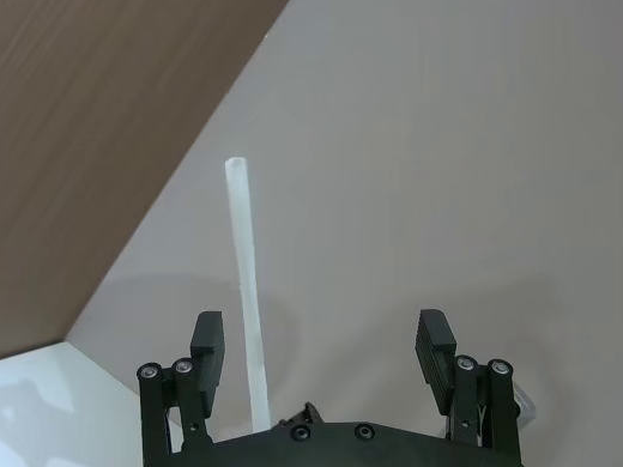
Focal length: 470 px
**I want to know how far the point at <288, 85> is from the point at <116, 262>. I need it in m. Number only.**
0.400

**How far is the point at <270, 289> from me, looking through this camera in m? Number only.**
0.742

**Depth of the point at <156, 119> from the viewer in m? Number only.**
0.621

**From the camera's point of view, is the point at <116, 262> more than 0.36 m away?**
Yes

**What's the distance from my viewpoint to the point at <288, 85> in m? Number only.**
0.740

